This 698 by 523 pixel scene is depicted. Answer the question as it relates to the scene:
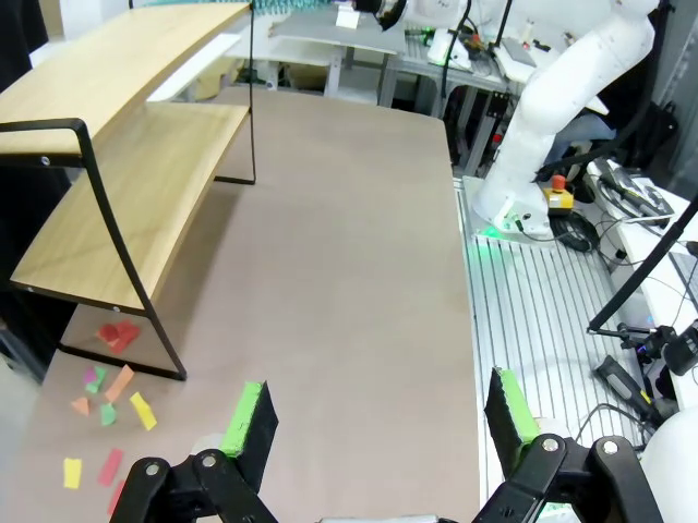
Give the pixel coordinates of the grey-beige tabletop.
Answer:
(349, 283)

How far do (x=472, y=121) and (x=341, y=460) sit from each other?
2268 mm

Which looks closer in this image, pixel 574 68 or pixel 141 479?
pixel 141 479

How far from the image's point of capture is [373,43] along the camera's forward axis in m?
1.56

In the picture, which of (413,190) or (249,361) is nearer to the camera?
(249,361)

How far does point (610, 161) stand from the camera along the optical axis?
110.3cm

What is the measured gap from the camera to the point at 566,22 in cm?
234.9

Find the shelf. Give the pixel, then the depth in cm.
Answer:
[120,185], 44.4 cm

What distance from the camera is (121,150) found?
489 millimetres

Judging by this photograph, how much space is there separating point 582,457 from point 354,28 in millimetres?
2022

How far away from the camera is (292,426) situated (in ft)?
1.49

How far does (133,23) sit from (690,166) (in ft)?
12.38

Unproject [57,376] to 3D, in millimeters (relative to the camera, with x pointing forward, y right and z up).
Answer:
(426, -417, -137)

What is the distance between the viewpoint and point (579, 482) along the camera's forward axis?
0.09m

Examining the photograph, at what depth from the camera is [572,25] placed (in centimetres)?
235.8

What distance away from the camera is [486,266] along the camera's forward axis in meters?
0.87

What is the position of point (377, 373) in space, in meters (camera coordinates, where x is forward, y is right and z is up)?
(0.515, 0.028, -0.127)

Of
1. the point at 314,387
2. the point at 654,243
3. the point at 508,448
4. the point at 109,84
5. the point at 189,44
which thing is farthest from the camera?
the point at 654,243

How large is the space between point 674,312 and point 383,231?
0.74m
